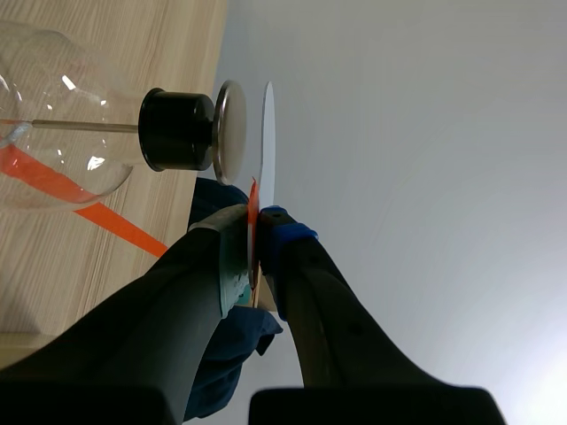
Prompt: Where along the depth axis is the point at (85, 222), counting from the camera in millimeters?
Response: Maybe 297 mm.

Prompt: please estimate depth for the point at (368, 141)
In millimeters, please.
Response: Approximately 761 mm.

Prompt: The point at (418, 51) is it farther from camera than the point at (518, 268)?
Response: no

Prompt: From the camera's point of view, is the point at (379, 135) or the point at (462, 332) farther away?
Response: The point at (462, 332) is further.

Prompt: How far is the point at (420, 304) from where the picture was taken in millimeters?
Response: Looks like 877 mm.

